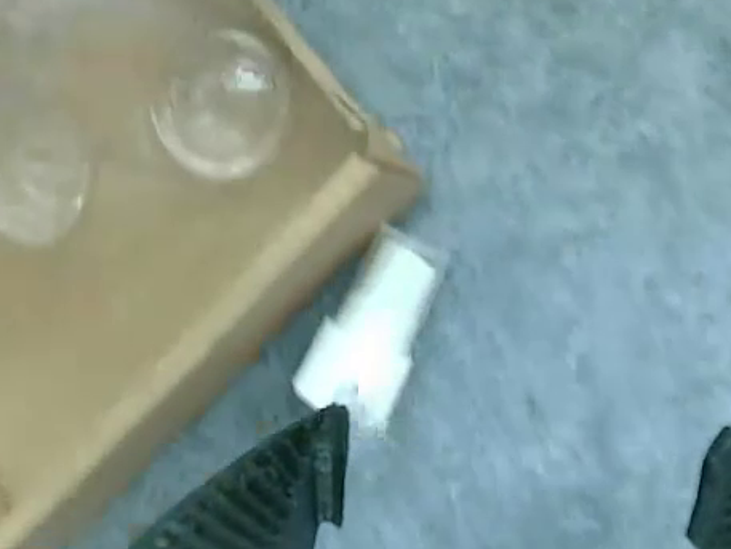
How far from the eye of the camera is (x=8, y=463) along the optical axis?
211 millimetres

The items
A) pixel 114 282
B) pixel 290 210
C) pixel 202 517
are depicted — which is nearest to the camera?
pixel 202 517

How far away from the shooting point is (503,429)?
0.532 ft

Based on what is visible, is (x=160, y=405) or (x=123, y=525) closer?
(x=160, y=405)

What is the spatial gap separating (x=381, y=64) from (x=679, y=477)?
0.373 ft

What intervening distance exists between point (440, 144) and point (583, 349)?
5.6 centimetres

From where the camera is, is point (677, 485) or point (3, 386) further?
point (3, 386)

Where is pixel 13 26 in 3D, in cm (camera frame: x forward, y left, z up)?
(20.8, 9.7, 6.9)

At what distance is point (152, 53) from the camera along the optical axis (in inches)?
7.56

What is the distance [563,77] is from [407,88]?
3.6cm

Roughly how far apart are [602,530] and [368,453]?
5.6 centimetres

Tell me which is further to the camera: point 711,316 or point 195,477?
point 195,477

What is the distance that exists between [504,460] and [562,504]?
0.052 feet

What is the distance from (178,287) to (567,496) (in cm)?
11.0

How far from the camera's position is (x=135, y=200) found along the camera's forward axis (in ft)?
0.64

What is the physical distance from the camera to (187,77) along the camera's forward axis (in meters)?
0.19

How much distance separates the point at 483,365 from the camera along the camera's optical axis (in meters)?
0.16

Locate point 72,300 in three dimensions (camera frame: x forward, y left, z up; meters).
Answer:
(0.204, 0.080, -0.007)

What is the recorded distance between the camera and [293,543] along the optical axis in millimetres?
98

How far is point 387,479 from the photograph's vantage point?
0.17 m

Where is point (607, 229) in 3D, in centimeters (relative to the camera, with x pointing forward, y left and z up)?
(15.4, -5.2, 1.0)

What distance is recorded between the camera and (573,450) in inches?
6.17

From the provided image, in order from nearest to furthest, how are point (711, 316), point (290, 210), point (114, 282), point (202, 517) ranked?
point (202, 517) → point (711, 316) → point (290, 210) → point (114, 282)
